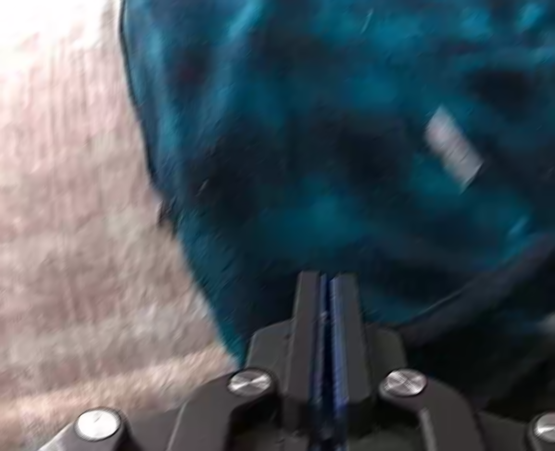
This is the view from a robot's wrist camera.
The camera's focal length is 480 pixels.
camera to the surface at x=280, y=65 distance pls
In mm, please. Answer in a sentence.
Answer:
From where the picture was taken, the surface at x=280, y=65 is about 184 mm away.
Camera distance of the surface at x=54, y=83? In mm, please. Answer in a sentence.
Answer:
The scene depth at the surface at x=54, y=83 is 224 mm.
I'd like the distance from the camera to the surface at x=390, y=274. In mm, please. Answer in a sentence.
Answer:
The camera's distance to the surface at x=390, y=274 comes out to 153 mm.
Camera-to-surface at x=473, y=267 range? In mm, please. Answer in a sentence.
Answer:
From where the picture was taken, the surface at x=473, y=267 is about 159 mm away.
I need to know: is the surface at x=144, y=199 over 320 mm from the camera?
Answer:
no
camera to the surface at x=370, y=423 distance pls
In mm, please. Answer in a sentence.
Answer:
The distance from the camera to the surface at x=370, y=423 is 76 mm.
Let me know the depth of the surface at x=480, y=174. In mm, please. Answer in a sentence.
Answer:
From the viewpoint of this photo, the surface at x=480, y=174 is 184 mm away.
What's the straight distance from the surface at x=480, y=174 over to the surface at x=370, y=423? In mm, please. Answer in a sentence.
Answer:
In the real scene, the surface at x=480, y=174 and the surface at x=370, y=423 are separated by 137 mm, point to point.
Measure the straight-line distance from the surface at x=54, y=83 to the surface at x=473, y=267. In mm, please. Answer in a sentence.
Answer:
The actual distance between the surface at x=54, y=83 and the surface at x=473, y=267 is close to 213 mm.
